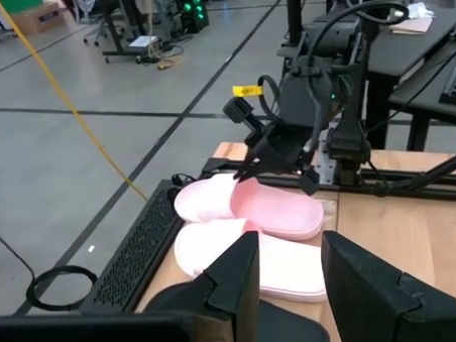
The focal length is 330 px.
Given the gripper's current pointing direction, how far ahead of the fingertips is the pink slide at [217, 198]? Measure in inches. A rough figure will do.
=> 15 inches
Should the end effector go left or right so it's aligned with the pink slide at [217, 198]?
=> left
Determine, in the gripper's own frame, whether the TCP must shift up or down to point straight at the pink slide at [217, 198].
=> down
